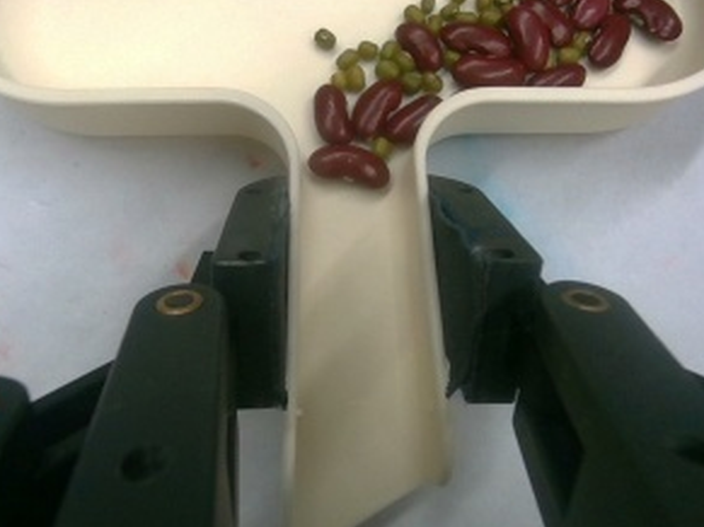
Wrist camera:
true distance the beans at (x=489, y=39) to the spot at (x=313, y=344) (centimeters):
7.2
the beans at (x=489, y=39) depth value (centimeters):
10.9
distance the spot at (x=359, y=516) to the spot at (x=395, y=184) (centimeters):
6.1
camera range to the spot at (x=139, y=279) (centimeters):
11.3
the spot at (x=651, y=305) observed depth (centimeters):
11.9
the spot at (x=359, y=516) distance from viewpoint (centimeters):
8.9
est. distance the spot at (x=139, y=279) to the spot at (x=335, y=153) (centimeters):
5.1
